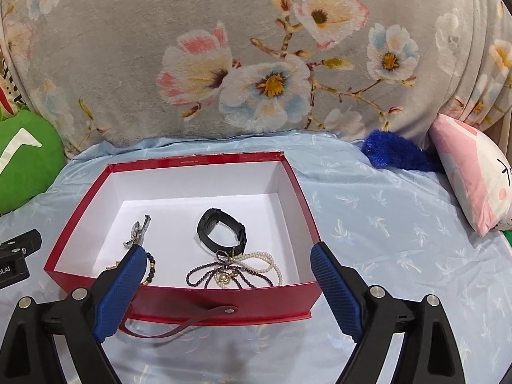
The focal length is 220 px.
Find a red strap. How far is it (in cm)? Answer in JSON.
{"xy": [223, 309], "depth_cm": 20.0}
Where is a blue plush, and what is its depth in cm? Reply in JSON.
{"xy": [386, 149], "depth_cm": 42.7}
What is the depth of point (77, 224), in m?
0.274
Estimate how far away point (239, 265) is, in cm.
30.0
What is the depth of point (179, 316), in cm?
22.1
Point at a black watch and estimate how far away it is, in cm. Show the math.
Pixel: (213, 215)
Edge pixels: (200, 219), (244, 249)
Size in pixels = sqrt((244 - 200)**2 + (249 - 219)**2) = 53 px
Physical size ~ 7.6 cm
Depth = focal length * physical size / size in pixels = 220 * 7.6 / 53 = 31.5 cm
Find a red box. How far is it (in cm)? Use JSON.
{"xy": [257, 188], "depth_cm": 41.4}
